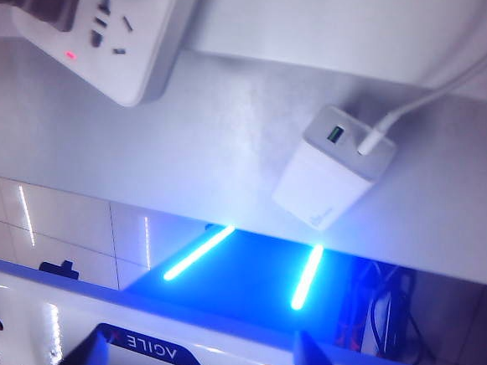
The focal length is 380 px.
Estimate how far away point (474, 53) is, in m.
0.154
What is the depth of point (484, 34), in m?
0.150
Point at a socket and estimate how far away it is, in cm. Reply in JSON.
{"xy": [123, 39], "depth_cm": 18.8}
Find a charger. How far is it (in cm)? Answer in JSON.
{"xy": [332, 168], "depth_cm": 19.7}
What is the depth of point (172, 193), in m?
0.320
